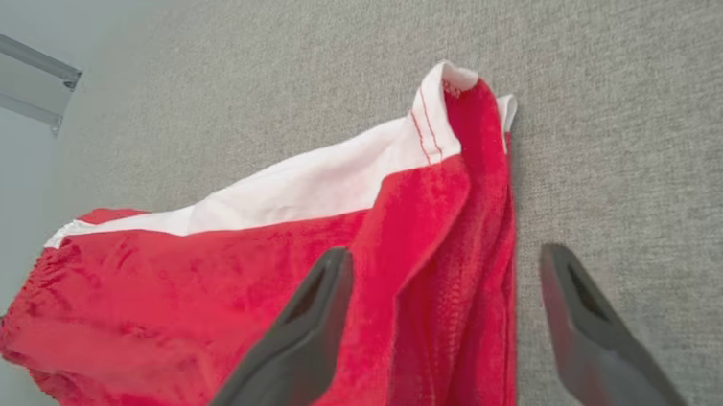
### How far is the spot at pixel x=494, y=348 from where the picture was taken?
14.4 centimetres

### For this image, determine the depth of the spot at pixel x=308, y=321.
8.5 centimetres

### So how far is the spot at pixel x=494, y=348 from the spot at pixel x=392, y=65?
12.8 centimetres

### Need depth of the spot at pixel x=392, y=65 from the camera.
21.0 centimetres

